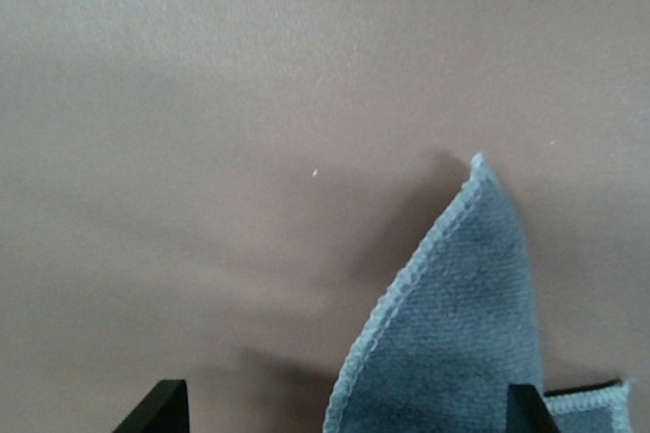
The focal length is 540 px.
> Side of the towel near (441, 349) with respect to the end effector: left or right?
right
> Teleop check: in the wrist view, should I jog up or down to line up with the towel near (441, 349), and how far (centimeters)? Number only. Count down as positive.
-1.3
